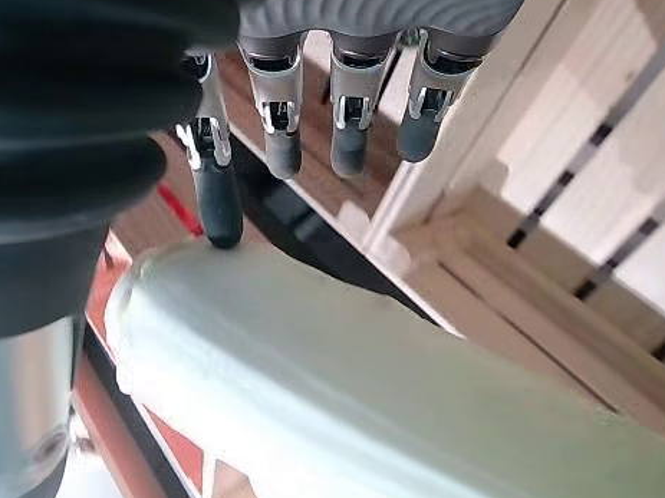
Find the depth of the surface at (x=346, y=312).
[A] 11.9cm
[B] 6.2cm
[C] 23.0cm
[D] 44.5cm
[A]
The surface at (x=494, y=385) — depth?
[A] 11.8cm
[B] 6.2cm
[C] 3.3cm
[A]
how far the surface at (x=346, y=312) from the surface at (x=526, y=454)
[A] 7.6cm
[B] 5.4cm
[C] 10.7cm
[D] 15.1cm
[B]
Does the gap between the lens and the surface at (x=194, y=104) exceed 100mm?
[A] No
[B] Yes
[A]
